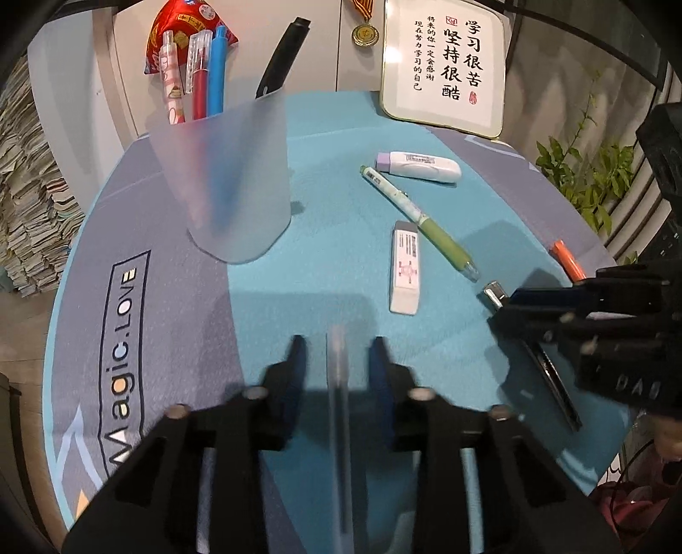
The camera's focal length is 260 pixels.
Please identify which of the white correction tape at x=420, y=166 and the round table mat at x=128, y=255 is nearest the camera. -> The round table mat
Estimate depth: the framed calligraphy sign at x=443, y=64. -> 10.0 inches
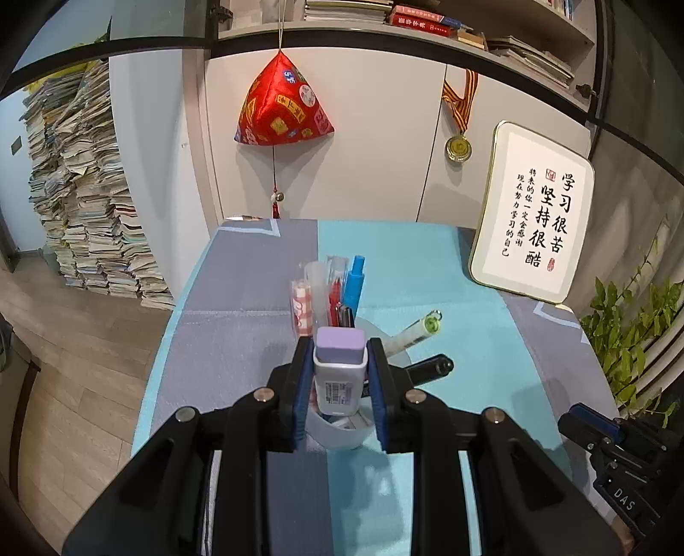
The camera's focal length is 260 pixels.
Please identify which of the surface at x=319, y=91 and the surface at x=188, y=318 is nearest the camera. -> The surface at x=188, y=318
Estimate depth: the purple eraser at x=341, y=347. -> 4.3 inches
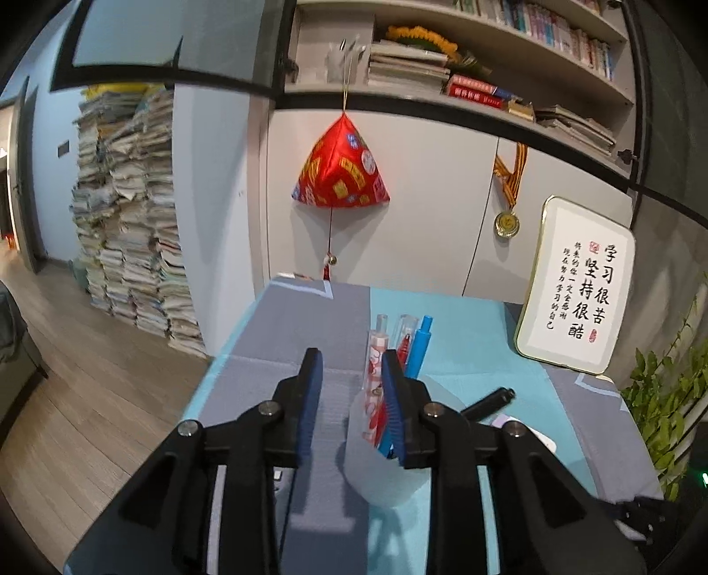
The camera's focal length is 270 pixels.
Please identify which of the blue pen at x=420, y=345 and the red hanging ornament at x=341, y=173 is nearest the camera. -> The blue pen
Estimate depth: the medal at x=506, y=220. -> 21.9 inches
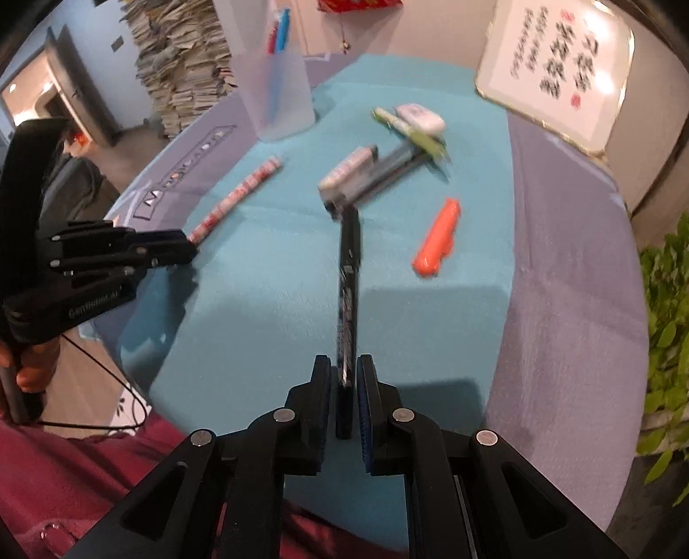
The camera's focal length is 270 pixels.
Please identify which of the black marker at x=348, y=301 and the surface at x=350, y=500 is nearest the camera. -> The surface at x=350, y=500
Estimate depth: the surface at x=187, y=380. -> 5.4 inches
